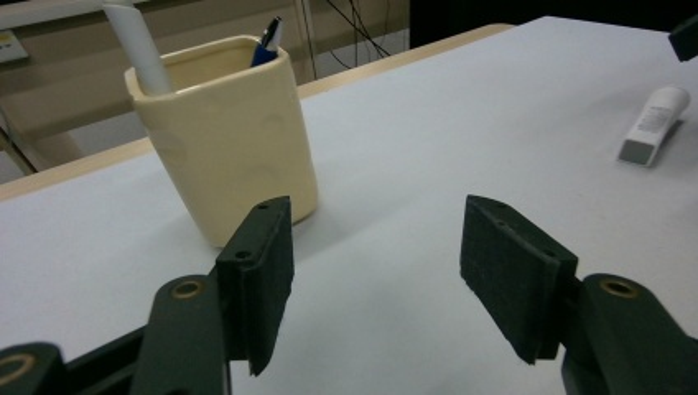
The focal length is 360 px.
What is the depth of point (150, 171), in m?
0.34
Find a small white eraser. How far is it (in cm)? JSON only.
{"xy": [667, 102], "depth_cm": 27.4}
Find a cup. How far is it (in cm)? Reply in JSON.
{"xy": [224, 125], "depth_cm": 18.4}
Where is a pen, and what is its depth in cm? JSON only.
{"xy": [124, 17], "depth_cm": 14.6}
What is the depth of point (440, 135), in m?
0.32
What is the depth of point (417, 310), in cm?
18.9
